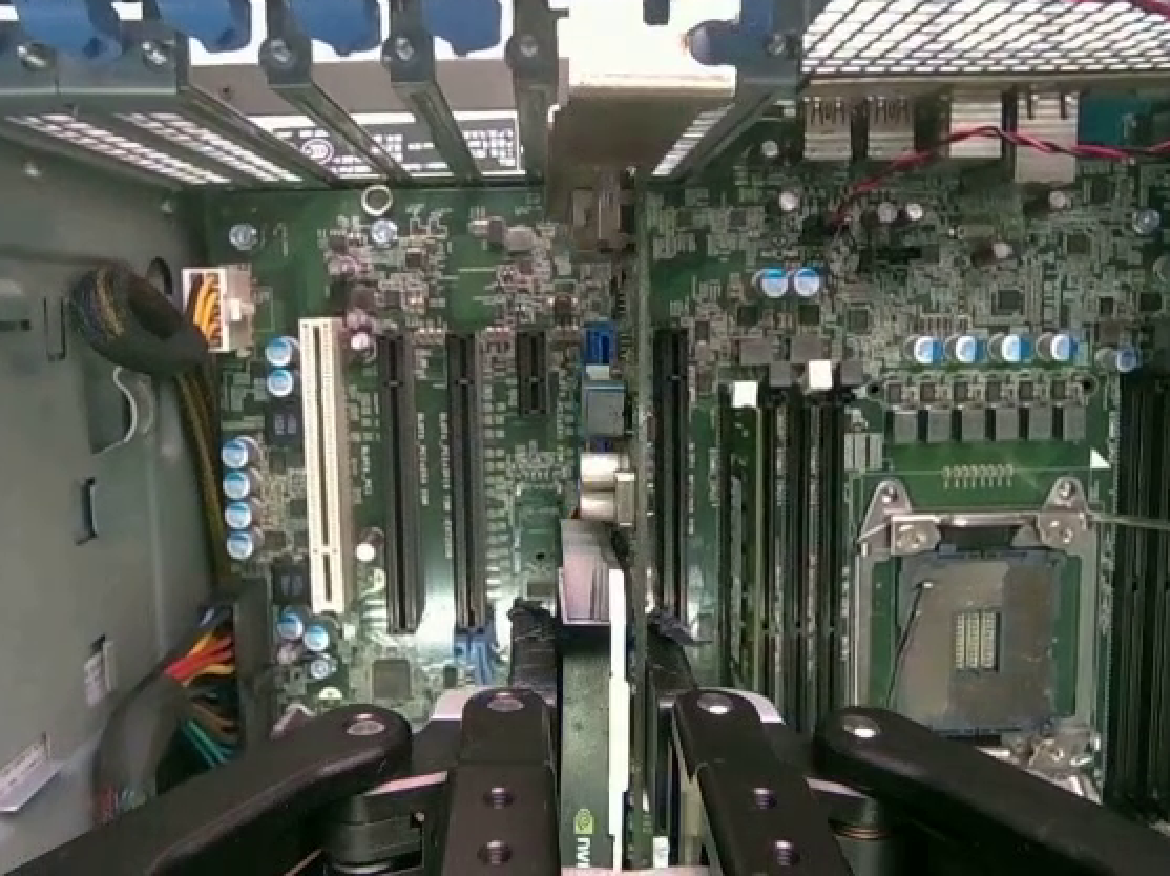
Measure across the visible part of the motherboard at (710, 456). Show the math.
Real size: about 28.3 cm
Endpoints: (230, 439), (1157, 473)
Apparent size = sqrt((1157 - 230)^2 + (473 - 439)^2) = 928 px
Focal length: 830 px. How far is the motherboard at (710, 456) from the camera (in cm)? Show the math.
Distance from the camera = focal length * real size / apparent size = 830 * 28.3 / 928 = 25.3 cm
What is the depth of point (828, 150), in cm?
22.7
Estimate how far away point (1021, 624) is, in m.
0.25
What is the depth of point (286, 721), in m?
0.25
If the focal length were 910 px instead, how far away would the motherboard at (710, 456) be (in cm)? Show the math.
Distance from the camera = focal length * real size / apparent size = 910 * 28.3 / 928 = 27.8 cm
